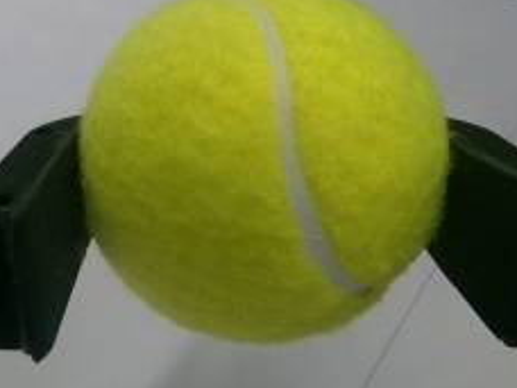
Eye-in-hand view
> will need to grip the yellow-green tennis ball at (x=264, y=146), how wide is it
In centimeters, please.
about 5.1 cm
